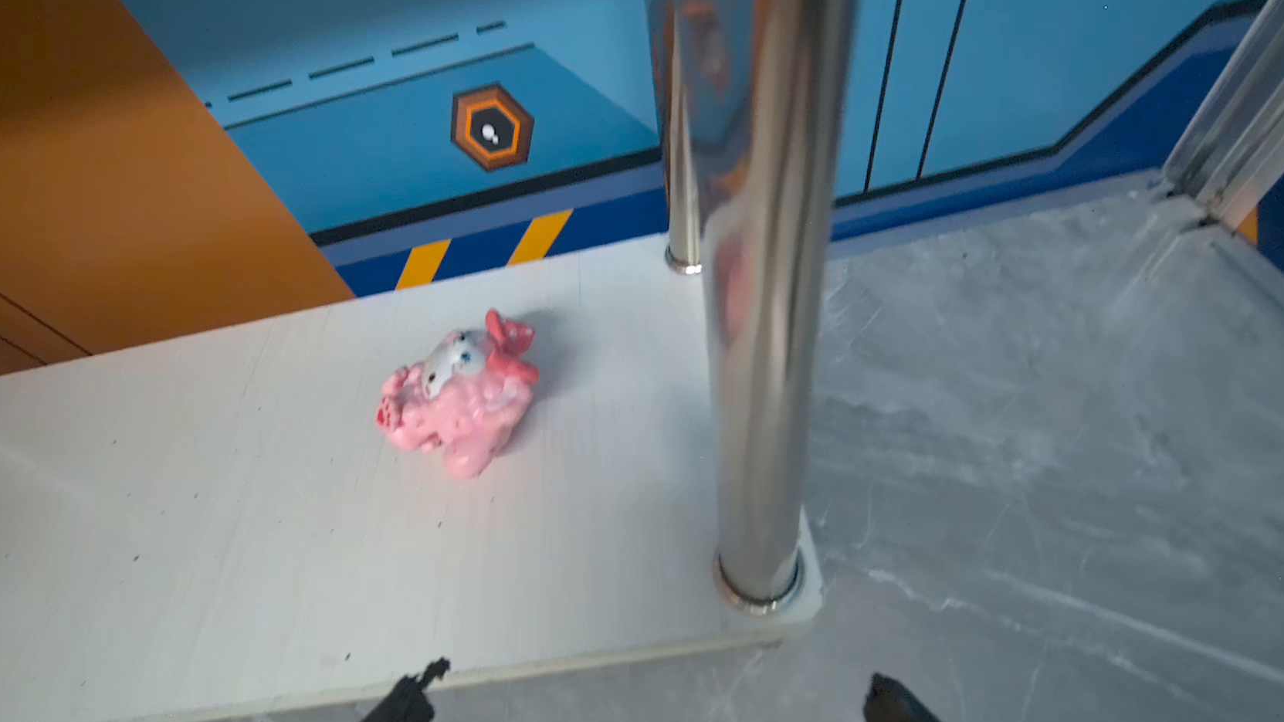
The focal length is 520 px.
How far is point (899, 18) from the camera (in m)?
0.276
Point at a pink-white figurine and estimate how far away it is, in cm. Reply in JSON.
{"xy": [455, 402], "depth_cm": 20.0}
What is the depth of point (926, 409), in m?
0.277
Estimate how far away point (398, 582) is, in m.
0.204
